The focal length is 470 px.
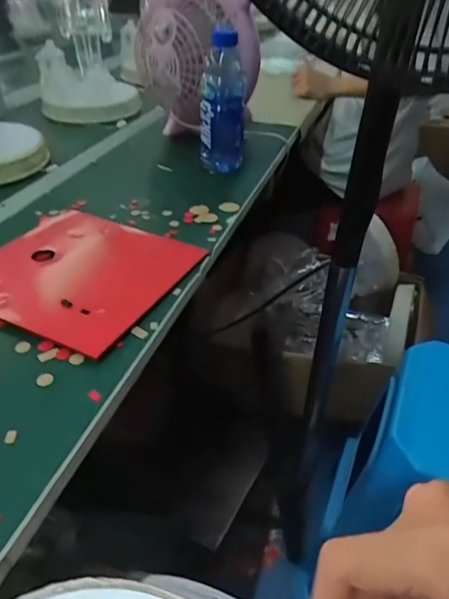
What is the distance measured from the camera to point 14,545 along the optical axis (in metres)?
0.312

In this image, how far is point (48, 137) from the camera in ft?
3.426

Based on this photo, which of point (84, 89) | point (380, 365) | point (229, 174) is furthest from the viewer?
point (84, 89)

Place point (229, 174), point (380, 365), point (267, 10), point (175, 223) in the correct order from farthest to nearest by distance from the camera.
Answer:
point (380, 365) > point (229, 174) > point (175, 223) > point (267, 10)

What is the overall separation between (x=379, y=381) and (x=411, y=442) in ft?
1.088

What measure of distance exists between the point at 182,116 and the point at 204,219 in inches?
13.17

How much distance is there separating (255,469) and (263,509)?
0.096 meters

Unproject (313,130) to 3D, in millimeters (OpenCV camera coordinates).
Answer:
(283, -534, 1498)

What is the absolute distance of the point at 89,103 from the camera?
1115mm

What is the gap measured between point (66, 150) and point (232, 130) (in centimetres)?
46.6

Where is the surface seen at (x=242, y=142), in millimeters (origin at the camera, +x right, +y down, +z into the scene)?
(31, -270, 815)

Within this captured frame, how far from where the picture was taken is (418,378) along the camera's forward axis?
0.746m

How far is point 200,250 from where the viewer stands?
587 mm

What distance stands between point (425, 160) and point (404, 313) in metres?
0.714

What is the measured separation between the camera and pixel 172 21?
0.811m

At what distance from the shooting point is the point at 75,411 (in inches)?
15.59

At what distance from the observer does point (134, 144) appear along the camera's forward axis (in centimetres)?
86.8

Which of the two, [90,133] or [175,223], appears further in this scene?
[90,133]

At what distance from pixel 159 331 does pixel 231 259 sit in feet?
2.219

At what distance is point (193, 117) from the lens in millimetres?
898

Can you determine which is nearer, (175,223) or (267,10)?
(267,10)

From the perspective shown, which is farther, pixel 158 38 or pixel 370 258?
pixel 370 258

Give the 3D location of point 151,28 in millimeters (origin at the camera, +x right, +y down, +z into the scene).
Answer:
(-130, -481, 841)
